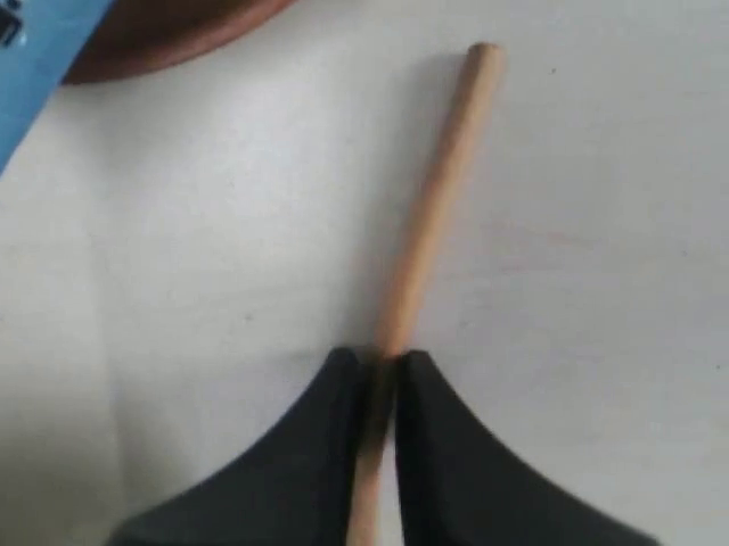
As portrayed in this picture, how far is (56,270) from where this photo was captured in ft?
0.39

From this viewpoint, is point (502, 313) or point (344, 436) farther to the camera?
point (502, 313)

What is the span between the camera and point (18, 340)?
0.12m

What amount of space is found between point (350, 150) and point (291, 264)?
0.087 feet

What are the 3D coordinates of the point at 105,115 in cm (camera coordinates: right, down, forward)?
(-5.1, -2.7, 11.3)

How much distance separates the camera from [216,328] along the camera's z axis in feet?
0.40

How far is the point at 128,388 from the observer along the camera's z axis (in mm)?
124

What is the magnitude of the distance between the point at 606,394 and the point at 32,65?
0.12m

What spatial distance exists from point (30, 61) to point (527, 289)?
0.305ft

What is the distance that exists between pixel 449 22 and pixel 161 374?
0.309 feet

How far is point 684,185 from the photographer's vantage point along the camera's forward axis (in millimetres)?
110

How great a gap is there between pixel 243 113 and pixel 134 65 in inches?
0.89

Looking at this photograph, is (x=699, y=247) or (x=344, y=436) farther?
(x=699, y=247)

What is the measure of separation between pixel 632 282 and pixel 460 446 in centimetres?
5.8

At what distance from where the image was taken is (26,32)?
0.221 ft

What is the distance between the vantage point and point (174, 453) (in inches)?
5.00

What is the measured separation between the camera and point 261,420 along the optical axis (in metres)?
0.12

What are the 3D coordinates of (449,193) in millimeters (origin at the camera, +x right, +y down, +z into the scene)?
(17, -11, 112)

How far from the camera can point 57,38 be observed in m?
0.07

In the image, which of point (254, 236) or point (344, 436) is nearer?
point (344, 436)

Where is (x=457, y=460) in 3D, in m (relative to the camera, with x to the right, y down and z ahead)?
(0.012, 0.028, 0.075)
